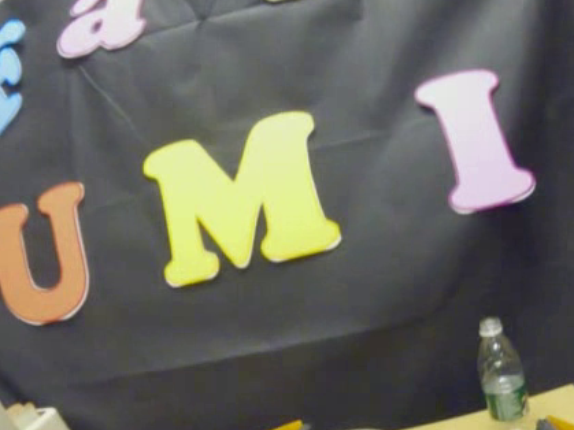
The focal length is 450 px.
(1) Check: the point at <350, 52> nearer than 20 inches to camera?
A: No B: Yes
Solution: A: No
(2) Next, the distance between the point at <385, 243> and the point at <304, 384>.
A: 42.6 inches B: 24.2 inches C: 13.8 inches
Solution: C: 13.8 inches
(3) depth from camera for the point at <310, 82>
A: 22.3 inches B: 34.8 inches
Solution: B: 34.8 inches
